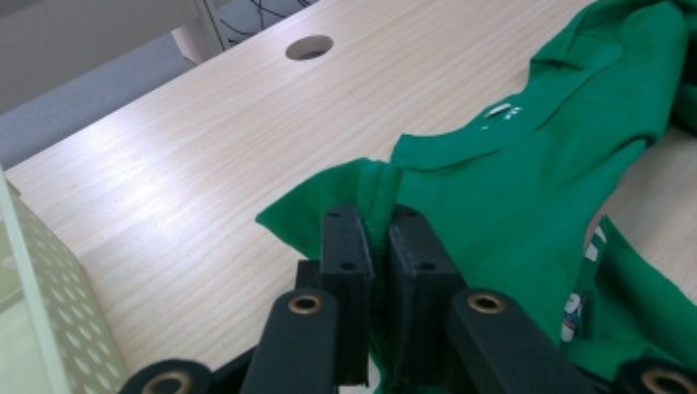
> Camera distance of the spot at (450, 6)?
~43.0 centimeters
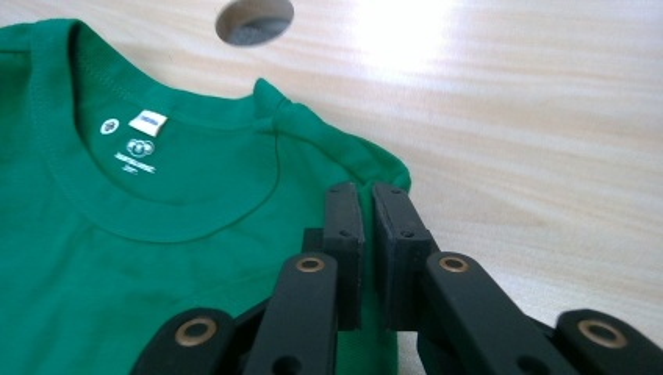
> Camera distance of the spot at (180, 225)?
~13.8 centimeters
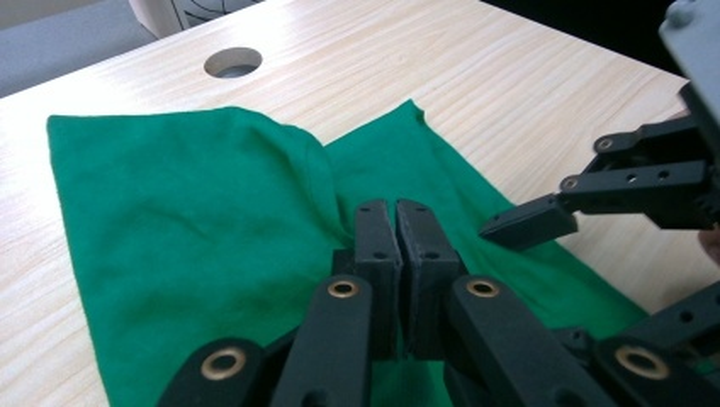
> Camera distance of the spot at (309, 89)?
~29.3 centimeters
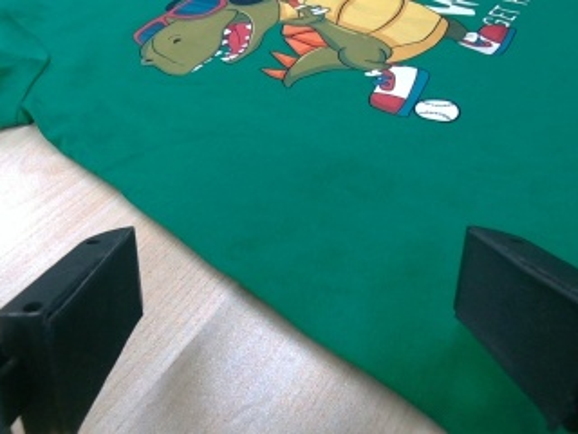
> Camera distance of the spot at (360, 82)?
~18.7 centimeters
